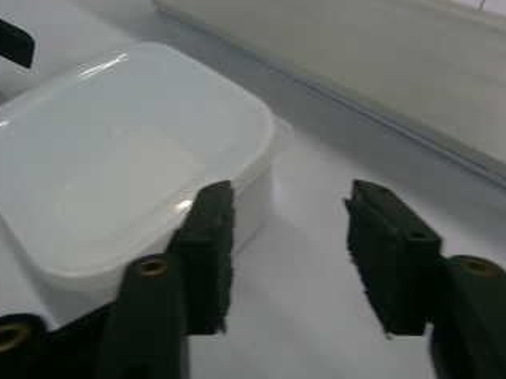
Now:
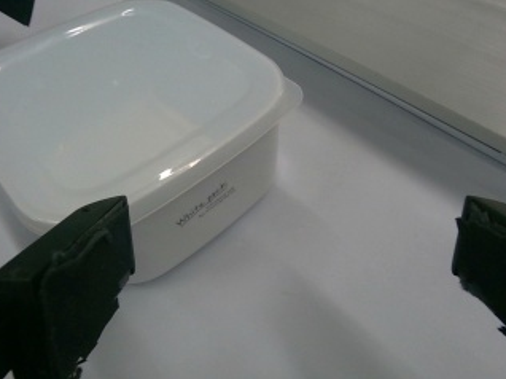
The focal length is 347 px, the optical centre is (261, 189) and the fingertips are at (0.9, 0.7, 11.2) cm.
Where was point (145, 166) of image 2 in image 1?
[156, 209]
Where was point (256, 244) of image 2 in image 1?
[257, 272]
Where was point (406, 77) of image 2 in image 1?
[395, 100]
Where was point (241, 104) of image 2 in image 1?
[236, 147]
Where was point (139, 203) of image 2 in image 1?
[151, 247]
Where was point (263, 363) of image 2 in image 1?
out of view
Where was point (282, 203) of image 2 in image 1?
[279, 229]
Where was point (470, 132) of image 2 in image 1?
[457, 152]
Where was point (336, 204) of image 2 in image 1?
[331, 228]
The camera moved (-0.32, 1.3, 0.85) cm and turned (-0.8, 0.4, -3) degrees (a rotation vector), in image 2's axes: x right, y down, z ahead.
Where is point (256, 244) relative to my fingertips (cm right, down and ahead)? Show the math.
Same point in image 1: (257, 272)
Lens distortion: small
Corrected for the turn = (257, 272) rotated by (0.8, -0.4, 3) degrees = (250, 267)
Parallax in y = 267 - 244 = 23 px
Pixels from centre = 267 - 189 = 78 px
Depth = (focal length * move down - pixels from centre * move ahead) / parallax = (347 * 1.3 - 78 * 0.85) / 23 = (451.1 - 66.3) / 23 = 384.8 / 23 = 16.7 cm
Right of the camera = (x - centre x) * depth / focal length = (256 - 261) * 16.7 / 347 = -0.2 cm
Down from the camera = (y - centre y) * depth / focal length = (244 - 189) * 16.7 / 347 = 2.6 cm
From the fingertips = (right, down, depth) - fingertips = (-0.2, 2.6, 16.7) - (0.9, 0.7, 11.2) = (-1.1, 1.9, 5.5) cm
If I closed now, would that point be between the fingertips? no
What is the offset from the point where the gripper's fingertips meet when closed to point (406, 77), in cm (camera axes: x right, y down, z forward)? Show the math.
Same point in image 1: (395, 100)
Lens distortion: small
Corrected for the turn = (395, 100) rotated by (0.8, -0.4, 3) degrees = (397, 102)
Parallax in y = 102 - 77 = 25 px
Pixels from centre = 102 - 189 = -87 px
Depth = (focal length * move down - pixels from centre * move ahead) / parallax = (347 * 1.3 - (-87) * 0.85) / 25 = (451.1 - (-73.95)) / 25 = 525.05 / 25 = 21.0 cm
Right of the camera = (x - centre x) * depth / focal length = (406 - 261) * 21.0 / 347 = 8.8 cm
Down from the camera = (y - centre y) * depth / focal length = (77 - 189) * 21.0 / 347 = -6.8 cm
From the fingertips = (right, down, depth) - fingertips = (8.8, -6.8, 21.0) - (0.9, 0.7, 11.2) = (7.9, -7.5, 9.8) cm
If I closed now, would that point be between the fingertips? no
